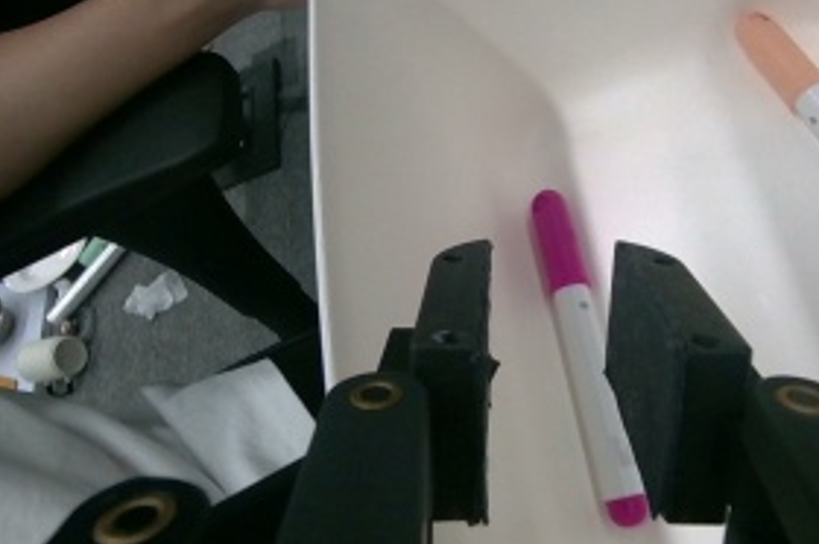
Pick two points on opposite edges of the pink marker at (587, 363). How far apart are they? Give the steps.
Physical size: about 13.5 cm
Edges: (544, 191), (629, 528)
Size in pixels = sqrt((629 - 544)^2 + (528 - 191)^2) = 348 px
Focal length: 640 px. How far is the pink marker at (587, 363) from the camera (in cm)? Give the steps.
Depth = focal length * physical size / size in pixels = 640 * 13.5 / 348 = 24.8 cm
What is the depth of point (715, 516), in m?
0.078
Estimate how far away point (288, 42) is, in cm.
147.7
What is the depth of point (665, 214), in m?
0.262
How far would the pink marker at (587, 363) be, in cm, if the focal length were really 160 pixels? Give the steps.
Depth = focal length * physical size / size in pixels = 160 * 13.5 / 348 = 6.2 cm
